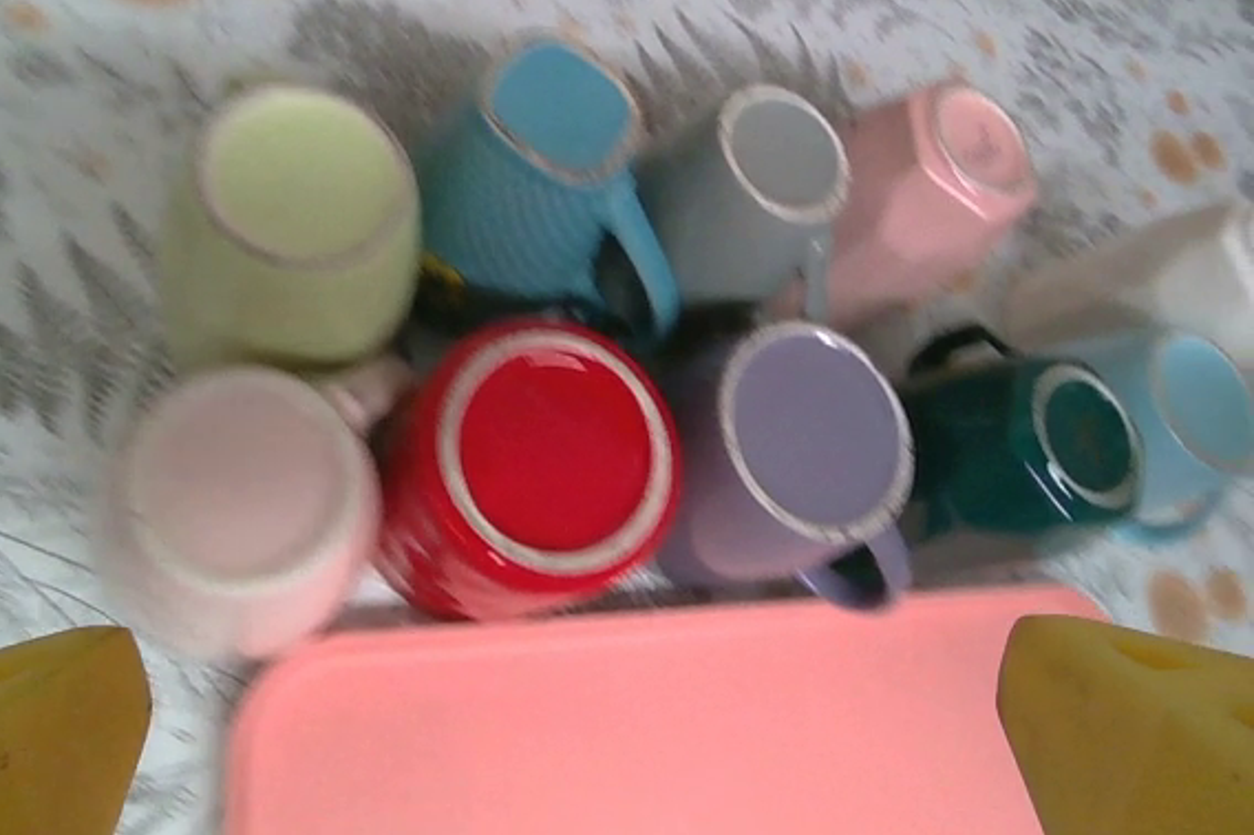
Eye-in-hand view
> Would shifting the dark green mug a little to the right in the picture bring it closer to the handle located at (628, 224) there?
no
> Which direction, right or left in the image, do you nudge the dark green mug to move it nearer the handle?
left
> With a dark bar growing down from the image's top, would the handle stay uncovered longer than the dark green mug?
no
